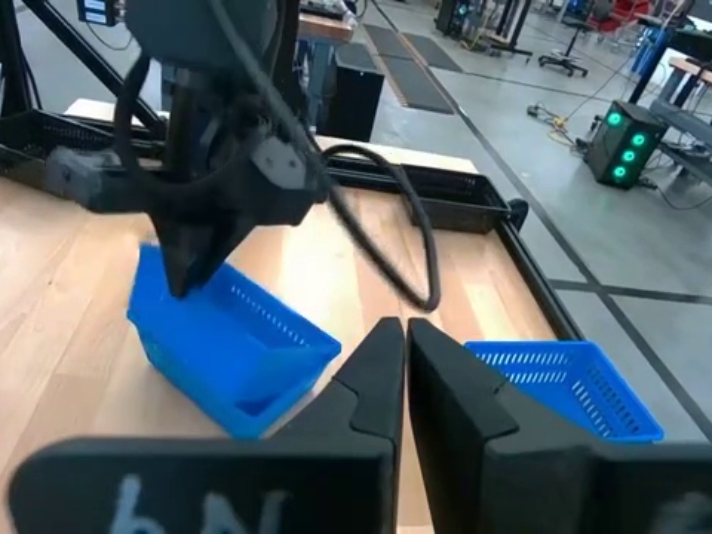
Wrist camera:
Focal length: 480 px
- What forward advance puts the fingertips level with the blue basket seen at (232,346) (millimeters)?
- Approximately 207 mm.
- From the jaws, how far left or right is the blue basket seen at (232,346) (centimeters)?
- Left by 9.8 cm.
